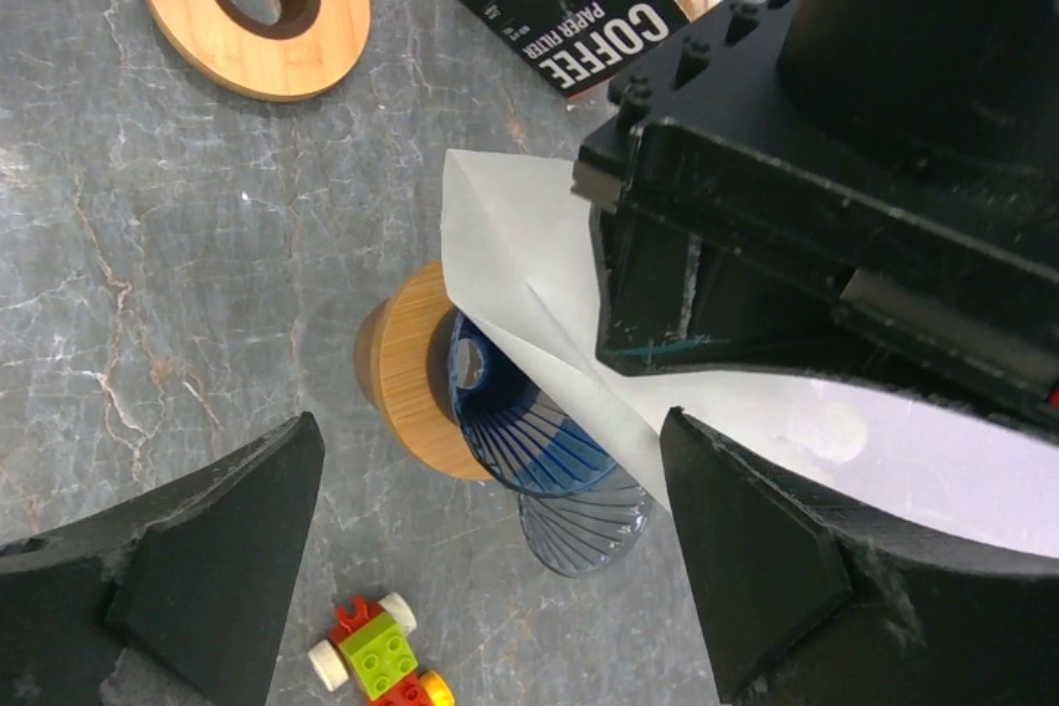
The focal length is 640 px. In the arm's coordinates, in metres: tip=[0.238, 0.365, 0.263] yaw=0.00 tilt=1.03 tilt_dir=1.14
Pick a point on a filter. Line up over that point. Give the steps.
Filter: pixel (522, 280)
Where the gripper would land: (239, 386)
Gap right in the image ≈ 0.010 m
Gap up in the image ≈ 0.035 m
Image right, in the arm's axes = (cos(yaw), sin(yaw)) = (cos(0.00), sin(0.00)) = (1.000, 0.000)
Image up, in the arm's axes = (-sin(yaw), cos(yaw)) = (0.000, 1.000)
Move = gap right × image right + gap up × image up = 0.010 × (1.000, 0.000) + 0.035 × (0.000, 1.000) = (0.010, 0.035) m
New position = tip + move = (0.238, 0.365) + (0.010, 0.035) = (0.248, 0.400) m
Distance to move = √(0.010² + 0.035²) = 0.036 m
Lined up already (within 0.02 m)? 0.036 ≥ 0.02, so no
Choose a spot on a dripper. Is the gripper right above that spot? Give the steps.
Dripper: pixel (531, 434)
Where the gripper would land: (239, 386)
Gap right in the image ≈ 0.078 m
Gap up in the image ≈ -0.015 m
Image right, in the arm's axes = (cos(yaw), sin(yaw)) = (cos(0.00), sin(0.00)) = (1.000, 0.000)
Image up, in the arm's axes = (-sin(yaw), cos(yaw)) = (0.000, 1.000)
Move = gap right × image right + gap up × image up = 0.078 × (1.000, 0.000) + (-0.015) × (0.000, 1.000) = (0.078, -0.015) m
New position = tip + move = (0.238, 0.365) + (0.078, -0.015) = (0.316, 0.350) m
Distance to move = √(0.078² + (-0.015)²) = 0.079 m
Lined up (within 0.02 m)? 0.079 ≥ 0.02, so no
